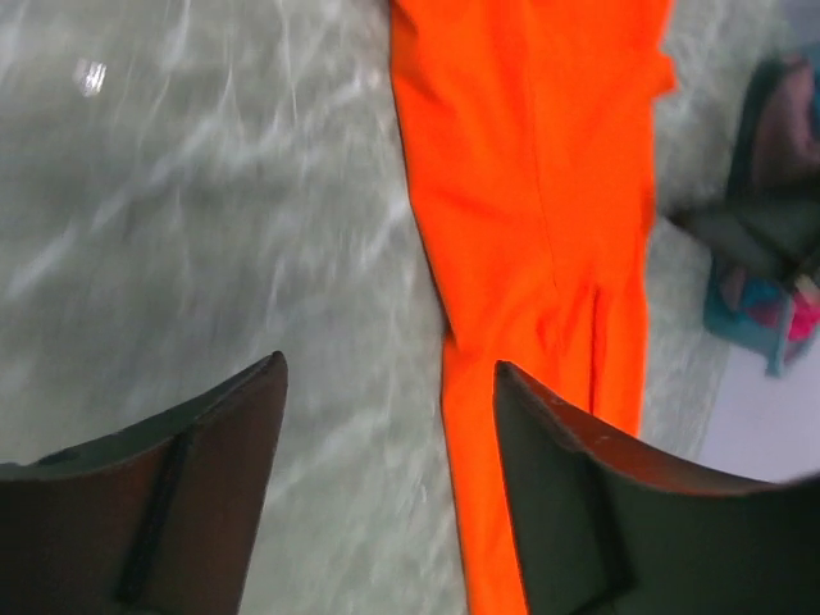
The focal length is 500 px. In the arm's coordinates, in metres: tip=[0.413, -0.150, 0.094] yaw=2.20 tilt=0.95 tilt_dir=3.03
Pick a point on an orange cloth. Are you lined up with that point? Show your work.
Orange cloth: at (525, 95)
Where the gripper would land if it went straight down: (269, 322)
Error right in the picture: about 0.135 m
Error up in the picture: about 0.099 m
Picture right, in the arm's axes = (cos(yaw), sin(yaw)) = (cos(2.20), sin(2.20)) = (-0.589, 0.808)
Picture up, in the arm's axes = (-sin(yaw), cos(yaw)) = (-0.808, -0.589)
Move = error right * picture right + error up * picture up = 0.135 * (-0.589, 0.808) + 0.099 * (-0.808, -0.589) = (-0.160, 0.051) m
Target = tip + move = (0.413, -0.150) + (-0.160, 0.051) = (0.253, -0.099) m
Distance to move = sqrt((-0.160)^2 + 0.051^2) = 0.168 m
Lined up (within 0.02 m)? 0.168 >= 0.02, so no
